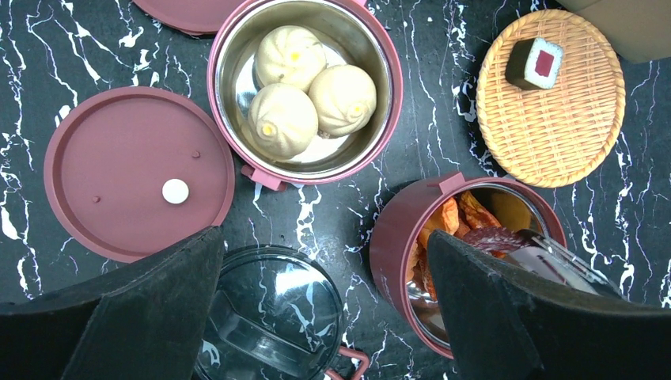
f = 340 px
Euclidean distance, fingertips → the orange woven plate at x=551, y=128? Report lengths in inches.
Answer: 13.1 in
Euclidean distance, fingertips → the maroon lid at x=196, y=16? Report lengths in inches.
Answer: 9.4 in
